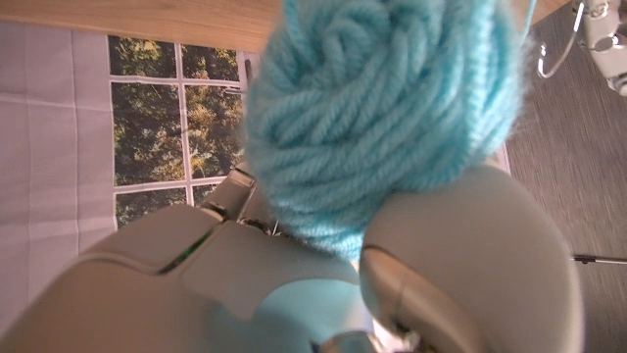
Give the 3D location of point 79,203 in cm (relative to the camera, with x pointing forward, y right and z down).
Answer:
(36.7, -40.1, 3.0)

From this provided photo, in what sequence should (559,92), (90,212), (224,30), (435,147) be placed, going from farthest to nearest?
(559,92) → (224,30) → (90,212) → (435,147)

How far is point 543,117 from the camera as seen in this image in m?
1.466

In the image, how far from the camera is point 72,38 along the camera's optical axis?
39.4 cm

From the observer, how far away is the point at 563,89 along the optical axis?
1.372m

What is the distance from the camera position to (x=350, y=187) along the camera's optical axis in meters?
0.064

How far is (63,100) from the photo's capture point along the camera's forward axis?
14.89 inches

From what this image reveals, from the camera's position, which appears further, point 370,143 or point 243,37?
point 243,37

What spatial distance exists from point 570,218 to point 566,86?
0.775 metres

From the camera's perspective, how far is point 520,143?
1571 millimetres

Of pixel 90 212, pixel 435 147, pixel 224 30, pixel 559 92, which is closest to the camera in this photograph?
pixel 435 147

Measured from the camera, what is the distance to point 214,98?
0.470 m

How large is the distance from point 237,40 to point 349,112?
0.532 m

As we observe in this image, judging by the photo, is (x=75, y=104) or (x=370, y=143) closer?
(x=370, y=143)

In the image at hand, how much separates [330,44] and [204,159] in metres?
0.448

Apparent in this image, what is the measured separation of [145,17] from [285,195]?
0.524 meters

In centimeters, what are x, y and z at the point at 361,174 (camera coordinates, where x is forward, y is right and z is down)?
(6.3, 1.2, -0.3)

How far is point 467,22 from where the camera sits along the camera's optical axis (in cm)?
5.5

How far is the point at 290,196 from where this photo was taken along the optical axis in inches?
2.75

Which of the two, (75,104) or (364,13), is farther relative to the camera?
(75,104)

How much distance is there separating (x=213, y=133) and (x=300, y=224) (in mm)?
456

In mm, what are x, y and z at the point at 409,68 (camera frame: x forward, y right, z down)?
(57, 24, -28)

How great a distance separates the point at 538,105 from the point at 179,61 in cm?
206.8
